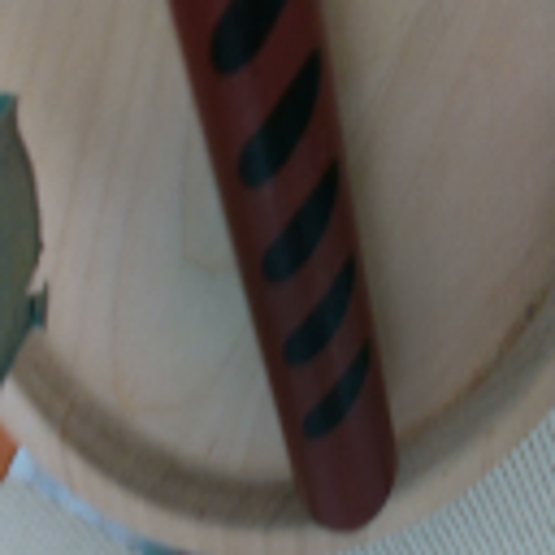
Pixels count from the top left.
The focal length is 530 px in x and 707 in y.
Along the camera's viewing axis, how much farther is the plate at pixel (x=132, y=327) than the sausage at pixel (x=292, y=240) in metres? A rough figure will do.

~0.02 meters.

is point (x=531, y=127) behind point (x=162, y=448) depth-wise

No.

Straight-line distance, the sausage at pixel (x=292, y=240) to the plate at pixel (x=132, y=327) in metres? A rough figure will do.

~0.04 meters.

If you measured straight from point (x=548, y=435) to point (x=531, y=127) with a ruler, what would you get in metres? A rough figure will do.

~0.05 meters.

